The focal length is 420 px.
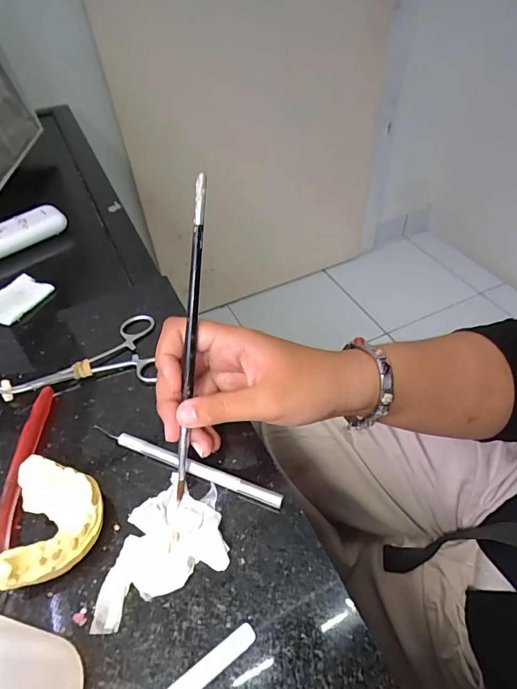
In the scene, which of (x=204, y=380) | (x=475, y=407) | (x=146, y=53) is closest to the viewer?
(x=204, y=380)

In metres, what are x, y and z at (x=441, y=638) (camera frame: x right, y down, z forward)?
(0.160, 0.257, 0.367)

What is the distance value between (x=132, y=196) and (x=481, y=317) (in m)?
1.232

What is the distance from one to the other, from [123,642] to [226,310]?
1259mm

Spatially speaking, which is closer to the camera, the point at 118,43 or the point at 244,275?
the point at 118,43

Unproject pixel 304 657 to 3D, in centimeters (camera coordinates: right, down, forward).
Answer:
(2.2, 14.9, 20.0)

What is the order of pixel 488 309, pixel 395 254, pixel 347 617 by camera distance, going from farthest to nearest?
pixel 395 254 → pixel 488 309 → pixel 347 617

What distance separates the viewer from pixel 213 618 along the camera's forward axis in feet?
0.695

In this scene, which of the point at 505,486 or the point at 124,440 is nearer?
the point at 124,440

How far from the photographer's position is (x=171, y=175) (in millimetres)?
1167

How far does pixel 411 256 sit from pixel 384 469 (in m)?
1.380

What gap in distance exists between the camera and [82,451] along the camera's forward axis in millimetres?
280

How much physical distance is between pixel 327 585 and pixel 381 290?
4.524 feet

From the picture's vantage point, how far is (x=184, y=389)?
9.59 inches

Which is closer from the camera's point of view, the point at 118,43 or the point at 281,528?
the point at 281,528

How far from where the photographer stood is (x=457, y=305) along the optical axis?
4.809 ft

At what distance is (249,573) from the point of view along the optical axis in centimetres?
22.5

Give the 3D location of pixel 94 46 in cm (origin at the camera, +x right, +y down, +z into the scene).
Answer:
(-34.7, -63.0, 88.7)

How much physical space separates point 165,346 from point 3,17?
1013 mm

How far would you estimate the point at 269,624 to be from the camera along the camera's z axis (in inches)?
8.23

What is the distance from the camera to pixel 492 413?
1.023 feet

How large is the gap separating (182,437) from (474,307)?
147.6 centimetres

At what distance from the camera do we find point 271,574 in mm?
224
